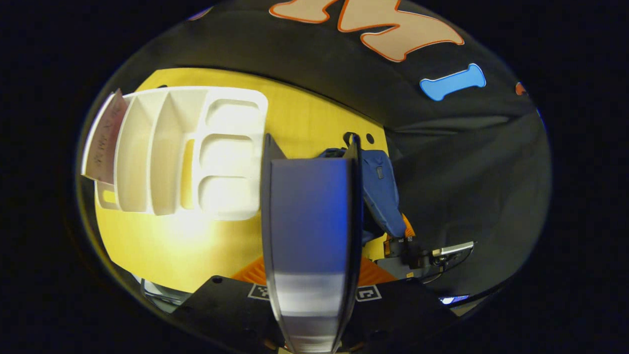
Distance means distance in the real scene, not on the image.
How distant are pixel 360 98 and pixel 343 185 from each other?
1.848ft

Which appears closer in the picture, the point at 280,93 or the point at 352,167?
the point at 352,167

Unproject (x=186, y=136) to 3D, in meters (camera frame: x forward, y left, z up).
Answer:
(0.292, 0.319, 0.119)

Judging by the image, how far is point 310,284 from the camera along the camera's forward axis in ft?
0.208

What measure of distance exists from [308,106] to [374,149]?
368 mm

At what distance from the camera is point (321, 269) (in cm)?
6.4

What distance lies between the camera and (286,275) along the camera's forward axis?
64mm

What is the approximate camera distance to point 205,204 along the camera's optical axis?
19.8 centimetres

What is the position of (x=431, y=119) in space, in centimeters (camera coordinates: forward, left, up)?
(52.7, -51.9, 29.5)

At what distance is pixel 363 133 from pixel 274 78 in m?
0.450

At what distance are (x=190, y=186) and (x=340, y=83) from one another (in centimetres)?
53.5

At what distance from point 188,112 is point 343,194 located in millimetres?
347

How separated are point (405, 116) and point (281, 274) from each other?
2.418ft

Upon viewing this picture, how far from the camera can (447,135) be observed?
0.575 m

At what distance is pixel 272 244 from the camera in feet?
0.217

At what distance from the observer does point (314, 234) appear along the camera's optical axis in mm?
67

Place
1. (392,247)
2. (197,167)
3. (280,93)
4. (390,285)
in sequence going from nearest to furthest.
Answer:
1. (390,285)
2. (197,167)
3. (392,247)
4. (280,93)

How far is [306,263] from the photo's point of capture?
6.5 centimetres

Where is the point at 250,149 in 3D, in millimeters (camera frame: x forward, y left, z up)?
(235, 101, 49)

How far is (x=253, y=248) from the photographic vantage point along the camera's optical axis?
35.5 cm

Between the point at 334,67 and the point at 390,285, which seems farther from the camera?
the point at 334,67

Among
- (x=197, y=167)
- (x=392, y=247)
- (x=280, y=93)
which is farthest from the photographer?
(x=280, y=93)

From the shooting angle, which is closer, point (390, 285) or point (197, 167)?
point (390, 285)
